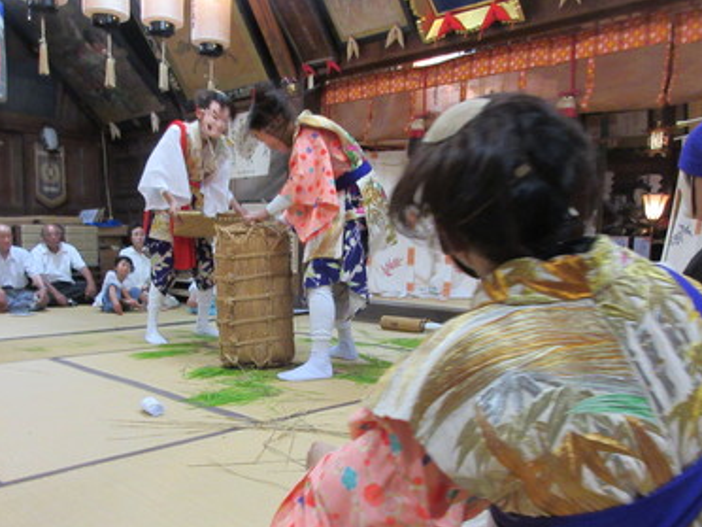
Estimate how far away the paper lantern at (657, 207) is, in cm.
626.2
